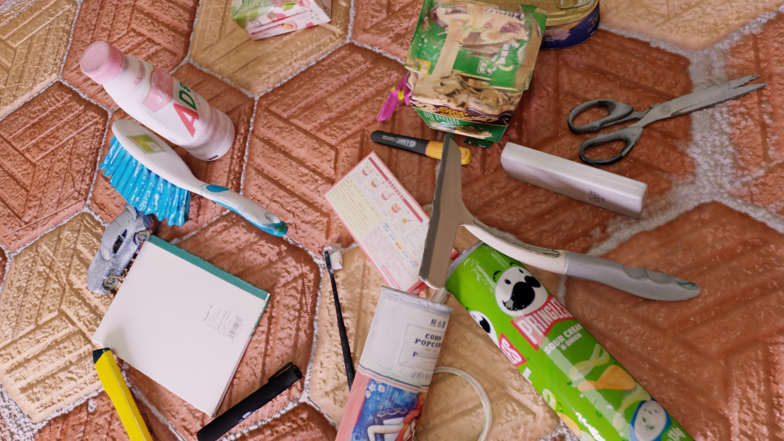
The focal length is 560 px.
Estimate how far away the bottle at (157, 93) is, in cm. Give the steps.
Opposite edges: (84, 51), (230, 148)
True size across the line of sight ≈ 20.3 cm
Size in the image = √((230 − 84)² + (148 − 51)²) = 175 px
Distance from the camera = focal length × true size ÷ size in the image = 560 × 20.3 ÷ 175 = 65.0 cm
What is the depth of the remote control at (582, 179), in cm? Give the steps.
Opposite edges: (500, 157), (644, 201)
True size across the line of sight ≈ 14.2 cm
Size in the image = √((644 − 500)² + (201 − 157)²) = 151 px
Distance from the camera = focal length × true size ÷ size in the image = 560 × 14.2 ÷ 151 = 52.7 cm
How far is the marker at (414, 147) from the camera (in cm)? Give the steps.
Opposite edges: (370, 137), (471, 157)
True size across the line of sight ≈ 11.4 cm
Size in the image = √((471 − 370)² + (157 − 137)²) = 103 px
Distance from the camera = focal length × true size ÷ size in the image = 560 × 11.4 ÷ 103 = 62.0 cm
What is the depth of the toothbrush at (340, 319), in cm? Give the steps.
Opposite edges: (327, 250), (352, 383)
True size across the line of sight ≈ 14.1 cm
Size in the image = √((352 − 327)² + (383 − 250)²) = 135 px
Distance from the camera = focal length × true size ÷ size in the image = 560 × 14.1 ÷ 135 = 58.5 cm
